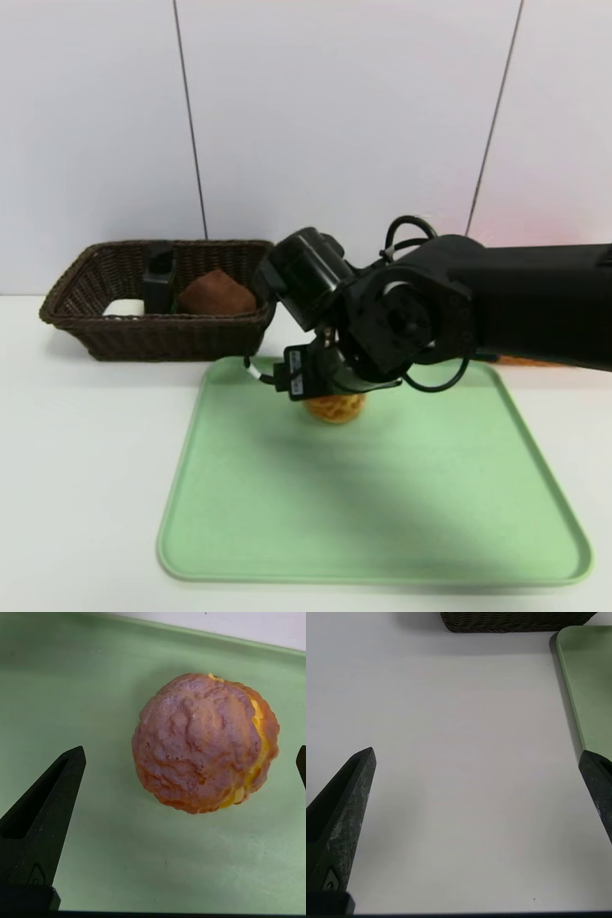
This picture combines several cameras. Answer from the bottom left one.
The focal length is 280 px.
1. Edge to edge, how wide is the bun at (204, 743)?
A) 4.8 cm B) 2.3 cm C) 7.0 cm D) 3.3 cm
C) 7.0 cm
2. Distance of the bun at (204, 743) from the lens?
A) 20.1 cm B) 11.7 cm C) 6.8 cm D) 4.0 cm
B) 11.7 cm
